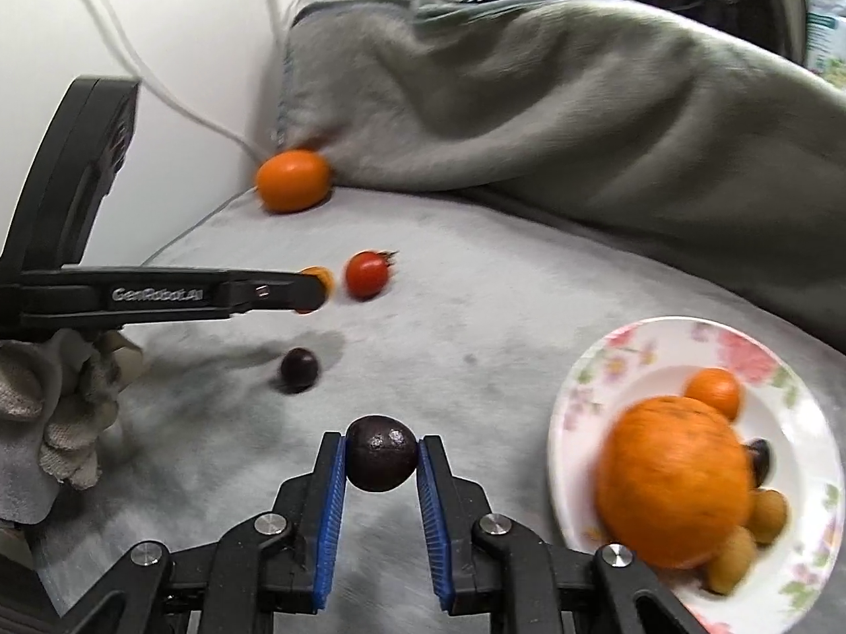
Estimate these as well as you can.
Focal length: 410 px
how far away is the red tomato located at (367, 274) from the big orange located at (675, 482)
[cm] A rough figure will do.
Roughly 22 centimetres
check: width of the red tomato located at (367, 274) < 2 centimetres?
No
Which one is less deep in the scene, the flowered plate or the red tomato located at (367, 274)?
The flowered plate
